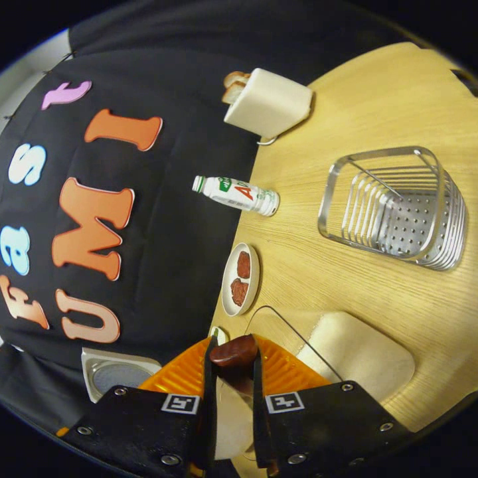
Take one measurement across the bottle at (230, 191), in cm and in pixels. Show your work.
Physical span: about 17.4 cm
Edge pixels: (194, 181), (277, 206)
Span in pixels = sqrt((277 - 194)^2 + (206 - 181)^2) = 87 px
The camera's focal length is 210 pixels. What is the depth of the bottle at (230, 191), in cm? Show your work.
Distance from the camera = focal length * physical span / span in pixels = 210 * 17.4 / 87 = 42.0 cm
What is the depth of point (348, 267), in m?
0.223
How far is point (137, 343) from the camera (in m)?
0.858
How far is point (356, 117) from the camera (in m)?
0.215
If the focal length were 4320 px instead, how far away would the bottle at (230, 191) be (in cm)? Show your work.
Distance from the camera = focal length * physical span / span in pixels = 4320 * 17.4 / 87 = 864.0 cm
